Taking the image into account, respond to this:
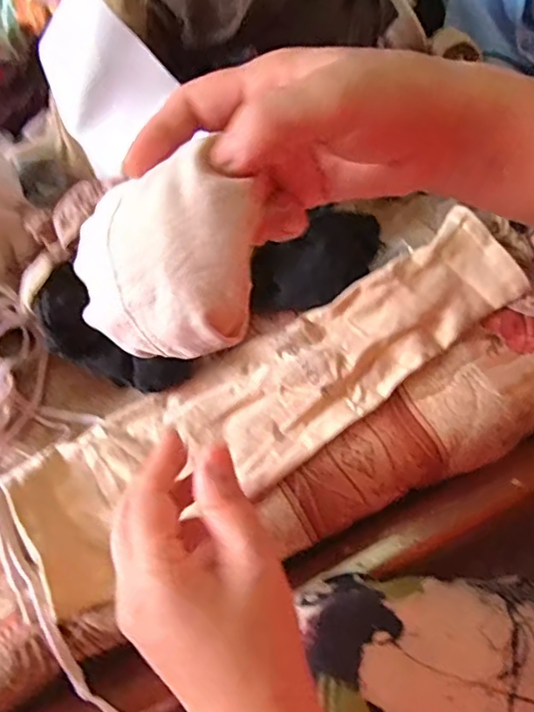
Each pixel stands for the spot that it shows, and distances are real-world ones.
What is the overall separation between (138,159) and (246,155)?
0.186 feet

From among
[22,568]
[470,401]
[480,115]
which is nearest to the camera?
[480,115]

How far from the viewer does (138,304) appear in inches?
9.05

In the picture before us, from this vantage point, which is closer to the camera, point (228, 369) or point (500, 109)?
point (500, 109)

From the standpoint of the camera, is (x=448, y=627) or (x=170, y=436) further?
(x=448, y=627)

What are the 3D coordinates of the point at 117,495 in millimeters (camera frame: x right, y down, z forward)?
(-89, 82, 339)

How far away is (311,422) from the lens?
1.157ft

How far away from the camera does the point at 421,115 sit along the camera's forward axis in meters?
0.23

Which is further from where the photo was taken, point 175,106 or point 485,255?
point 485,255

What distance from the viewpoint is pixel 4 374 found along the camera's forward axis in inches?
13.78

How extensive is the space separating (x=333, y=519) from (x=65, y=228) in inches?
9.56

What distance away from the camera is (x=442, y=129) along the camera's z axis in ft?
0.79

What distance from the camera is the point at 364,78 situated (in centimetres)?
22.1

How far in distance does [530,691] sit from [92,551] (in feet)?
0.84

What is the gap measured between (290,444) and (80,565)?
0.14 metres

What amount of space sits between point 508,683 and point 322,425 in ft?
0.56

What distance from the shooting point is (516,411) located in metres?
0.36

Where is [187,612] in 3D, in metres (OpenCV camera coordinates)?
(-0.031, 0.101, 0.225)

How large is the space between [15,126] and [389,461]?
353 millimetres

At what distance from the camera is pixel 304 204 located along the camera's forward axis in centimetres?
29.4

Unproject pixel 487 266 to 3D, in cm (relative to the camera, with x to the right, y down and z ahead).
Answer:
(14.9, -6.0, 38.6)

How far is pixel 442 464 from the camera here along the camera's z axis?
1.161 ft

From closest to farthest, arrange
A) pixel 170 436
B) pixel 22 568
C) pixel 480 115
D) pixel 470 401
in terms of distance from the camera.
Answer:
pixel 480 115
pixel 170 436
pixel 22 568
pixel 470 401
